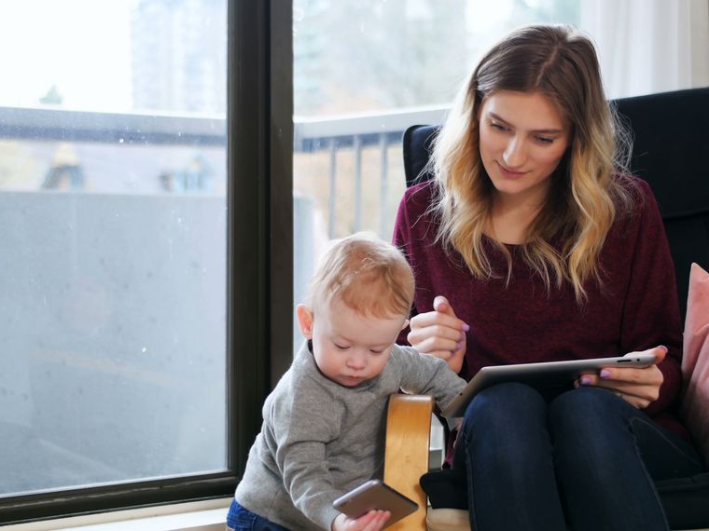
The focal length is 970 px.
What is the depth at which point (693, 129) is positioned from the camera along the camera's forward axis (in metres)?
1.88

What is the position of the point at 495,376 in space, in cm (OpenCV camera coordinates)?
(20, 15, 134)

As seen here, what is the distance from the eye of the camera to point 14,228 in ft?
6.49

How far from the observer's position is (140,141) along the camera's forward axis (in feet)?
7.01

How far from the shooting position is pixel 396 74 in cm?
252

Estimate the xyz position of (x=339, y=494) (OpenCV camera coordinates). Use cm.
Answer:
(-2, 31, 131)

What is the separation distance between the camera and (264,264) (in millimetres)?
2210

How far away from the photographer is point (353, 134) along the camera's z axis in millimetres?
2466

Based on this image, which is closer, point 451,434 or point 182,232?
point 451,434

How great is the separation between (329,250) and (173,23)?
3.29 ft

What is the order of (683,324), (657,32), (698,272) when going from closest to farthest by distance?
(698,272)
(683,324)
(657,32)

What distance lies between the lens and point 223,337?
7.37 feet

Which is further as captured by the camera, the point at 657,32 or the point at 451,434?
the point at 657,32

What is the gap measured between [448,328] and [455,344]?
0.03 metres

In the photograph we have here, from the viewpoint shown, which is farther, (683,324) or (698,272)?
(683,324)

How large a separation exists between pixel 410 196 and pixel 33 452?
953 millimetres

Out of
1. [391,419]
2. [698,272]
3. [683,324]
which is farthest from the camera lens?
[683,324]

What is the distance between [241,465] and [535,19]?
1.40 metres

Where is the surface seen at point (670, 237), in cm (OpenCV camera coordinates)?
(62, -6, 189)

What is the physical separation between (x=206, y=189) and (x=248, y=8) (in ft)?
1.36

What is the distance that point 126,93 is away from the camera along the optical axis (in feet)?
6.93

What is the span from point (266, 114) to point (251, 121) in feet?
0.13

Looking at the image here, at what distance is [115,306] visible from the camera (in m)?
2.12
